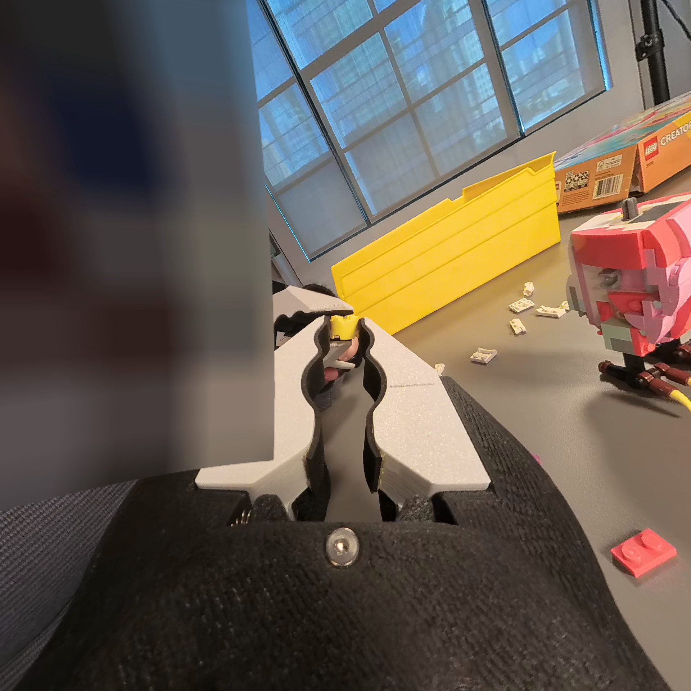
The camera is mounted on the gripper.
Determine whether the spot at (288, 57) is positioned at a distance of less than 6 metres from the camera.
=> Yes.
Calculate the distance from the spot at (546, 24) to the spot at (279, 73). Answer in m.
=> 2.22
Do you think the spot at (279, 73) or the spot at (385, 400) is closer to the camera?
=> spot at (385, 400)
